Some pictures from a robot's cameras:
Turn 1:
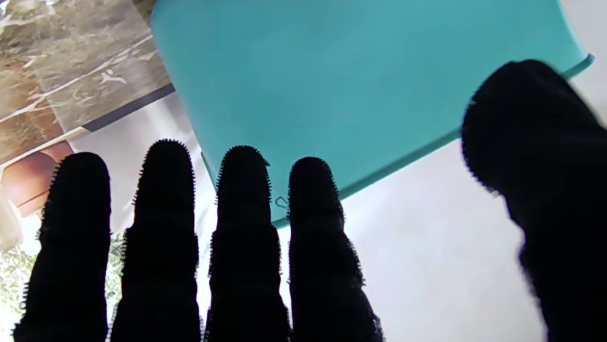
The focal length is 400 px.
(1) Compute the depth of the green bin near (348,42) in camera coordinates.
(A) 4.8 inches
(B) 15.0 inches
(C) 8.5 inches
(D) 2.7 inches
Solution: C
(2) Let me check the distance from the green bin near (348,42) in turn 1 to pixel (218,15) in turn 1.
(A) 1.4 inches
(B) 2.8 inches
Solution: B
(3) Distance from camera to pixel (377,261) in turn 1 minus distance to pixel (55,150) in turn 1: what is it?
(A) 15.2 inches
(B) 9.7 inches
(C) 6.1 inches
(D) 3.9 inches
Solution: C
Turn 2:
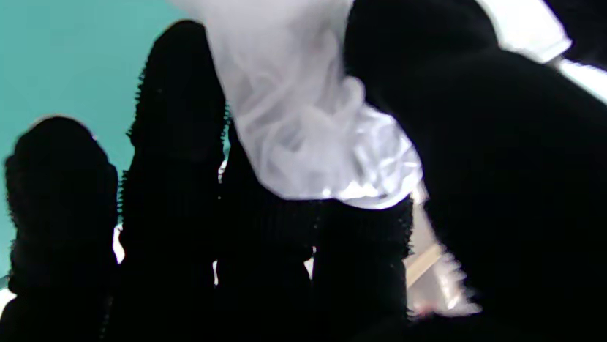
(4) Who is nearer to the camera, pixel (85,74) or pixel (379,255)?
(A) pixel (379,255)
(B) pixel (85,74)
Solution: A
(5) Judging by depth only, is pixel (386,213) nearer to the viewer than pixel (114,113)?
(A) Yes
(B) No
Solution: A
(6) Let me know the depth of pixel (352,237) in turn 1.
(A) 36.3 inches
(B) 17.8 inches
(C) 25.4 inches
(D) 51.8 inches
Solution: C
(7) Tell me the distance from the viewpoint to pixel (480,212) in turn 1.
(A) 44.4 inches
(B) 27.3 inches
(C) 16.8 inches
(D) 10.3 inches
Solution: B
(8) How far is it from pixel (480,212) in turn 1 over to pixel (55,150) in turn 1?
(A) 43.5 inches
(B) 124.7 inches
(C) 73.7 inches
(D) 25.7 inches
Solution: D
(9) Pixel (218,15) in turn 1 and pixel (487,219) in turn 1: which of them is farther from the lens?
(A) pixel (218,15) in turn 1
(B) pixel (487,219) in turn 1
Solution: B
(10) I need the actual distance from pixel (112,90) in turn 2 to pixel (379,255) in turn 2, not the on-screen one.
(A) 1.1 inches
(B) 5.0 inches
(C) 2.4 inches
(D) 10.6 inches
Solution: B
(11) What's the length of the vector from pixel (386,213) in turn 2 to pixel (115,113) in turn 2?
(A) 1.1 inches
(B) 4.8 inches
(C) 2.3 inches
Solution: B
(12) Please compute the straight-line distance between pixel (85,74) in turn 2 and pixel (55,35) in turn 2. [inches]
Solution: 0.8 inches.
